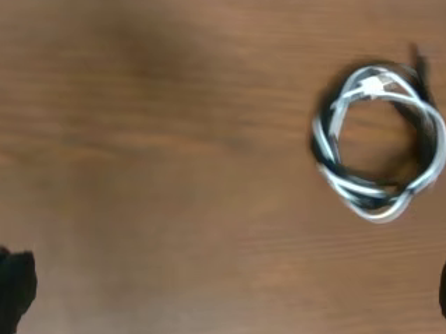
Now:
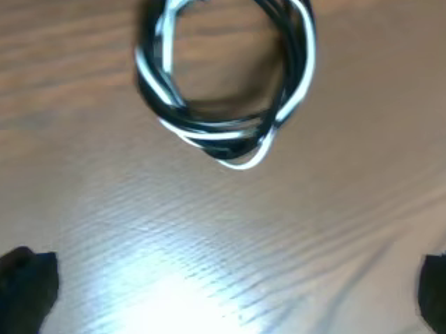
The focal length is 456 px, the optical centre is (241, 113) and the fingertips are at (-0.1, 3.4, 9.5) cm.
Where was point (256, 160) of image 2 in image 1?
[390, 216]
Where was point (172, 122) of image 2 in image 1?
[331, 170]
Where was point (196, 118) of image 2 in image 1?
[347, 173]
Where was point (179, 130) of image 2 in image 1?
[334, 178]
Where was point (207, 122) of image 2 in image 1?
[355, 177]
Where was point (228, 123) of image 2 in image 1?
[370, 182]
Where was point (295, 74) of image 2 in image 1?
[426, 162]
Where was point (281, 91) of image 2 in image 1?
[413, 172]
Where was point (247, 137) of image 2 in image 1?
[383, 196]
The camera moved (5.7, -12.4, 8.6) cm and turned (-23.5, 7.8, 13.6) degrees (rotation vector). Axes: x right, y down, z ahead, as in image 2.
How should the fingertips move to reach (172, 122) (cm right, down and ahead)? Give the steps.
Same point in image 1: (331, 170)
Lens distortion: small
Corrected for the turn = (331, 170) rotated by (23.5, -7.8, -13.6) degrees = (258, -35)
Disparity in y = -35 − 122 = -157 px
Pixels from centre = -35 − 113 = -148 px
Depth = (focal length × move down − pixels from centre × move ahead) ÷ disparity = (456 × (-12.4) − (-148) × 8.6) ÷ (-157) = (-5654.4 − (-1272.8)) ÷ (-157) = -4381.6 ÷ (-157) = 27.9 cm
Right of the camera = (x − centre x) × depth ÷ focal length = (172 − 241) × 27.9 ÷ 456 = -4.2 cm
Down from the camera = (y − centre y) × depth ÷ focal length = (122 − 113) × 27.9 ÷ 456 = 0.6 cm
From the fingertips = (right, down, depth) − fingertips = (-4.2, 0.6, 27.9) − (-0.1, 3.4, 9.5) = (-4.1, -2.8, 18.4) cm
Between the fingers? no
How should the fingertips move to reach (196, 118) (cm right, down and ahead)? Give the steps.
Same point in image 1: (347, 173)
Lens distortion: small
Corrected for the turn = (347, 173) rotated by (23.5, -7.8, -13.6) degrees = (274, -36)
Disparity in y = -36 − 118 = -154 px
Pixels from centre = -36 − 113 = -149 px
Depth = (focal length × move down − pixels from centre × move ahead) ÷ disparity = (456 × (-12.4) − (-149) × 8.6) ÷ (-154) = (-5654.4 − (-1281.4)) ÷ (-154) = -4373 ÷ (-154) = 28.4 cm
Right of the camera = (x − centre x) × depth ÷ focal length = (196 − 241) × 28.4 ÷ 456 = -2.8 cm
Down from the camera = (y − centre y) × depth ÷ focal length = (118 − 113) × 28.4 ÷ 456 = 0.3 cm
From the fingertips = (right, down, depth) − fingertips = (-2.8, 0.3, 28.4) − (-0.1, 3.4, 9.5) = (-2.7, -3.1, 18.9) cm
Between the fingers? no
